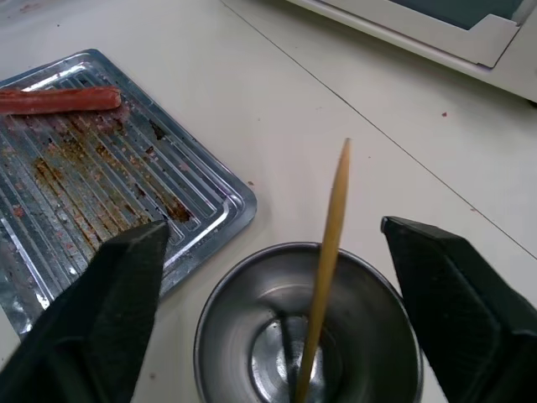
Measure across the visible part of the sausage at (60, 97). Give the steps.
Real size: about 1.7 cm
Edge pixels: (60, 89), (60, 112)
Apparent size = 112 - 89 = 23 px
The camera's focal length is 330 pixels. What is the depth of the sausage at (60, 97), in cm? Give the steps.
Distance from the camera = focal length * real size / apparent size = 330 * 1.7 / 23 = 24.4 cm
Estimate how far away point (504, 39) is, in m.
0.24
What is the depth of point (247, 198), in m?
0.22
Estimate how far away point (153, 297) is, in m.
0.08
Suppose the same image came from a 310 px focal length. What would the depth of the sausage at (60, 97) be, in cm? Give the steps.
Distance from the camera = focal length * real size / apparent size = 310 * 1.7 / 23 = 22.9 cm
